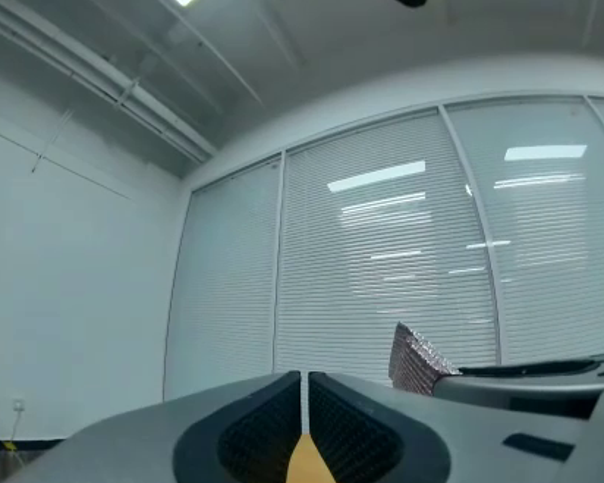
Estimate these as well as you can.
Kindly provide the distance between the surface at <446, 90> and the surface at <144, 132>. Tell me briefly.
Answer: Estimated: 8.4 ft.
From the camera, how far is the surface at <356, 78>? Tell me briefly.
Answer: 4.9 ft from the camera.
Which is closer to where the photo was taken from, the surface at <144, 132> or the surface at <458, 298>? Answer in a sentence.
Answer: It's the surface at <458, 298>.
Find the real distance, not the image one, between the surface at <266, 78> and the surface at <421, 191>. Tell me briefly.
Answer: Around 6.6 ft, point to point.
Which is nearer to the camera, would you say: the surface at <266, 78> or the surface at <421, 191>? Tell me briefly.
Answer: Going with the surface at <421, 191>.
